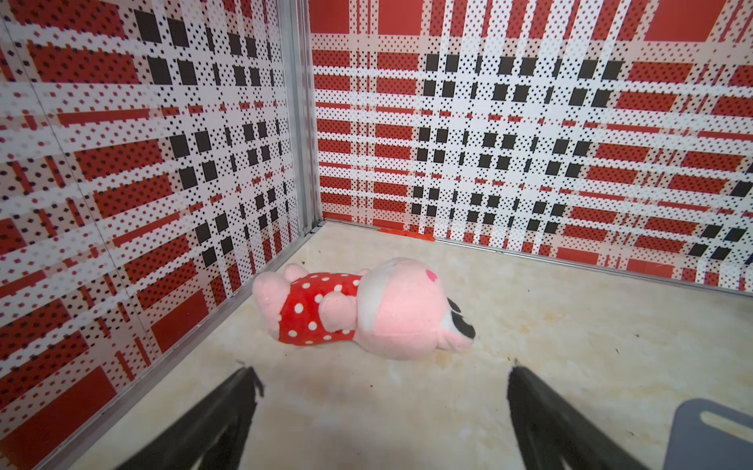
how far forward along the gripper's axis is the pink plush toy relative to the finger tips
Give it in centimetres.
11.3 centimetres
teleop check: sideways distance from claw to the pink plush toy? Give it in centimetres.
right 0.8 centimetres
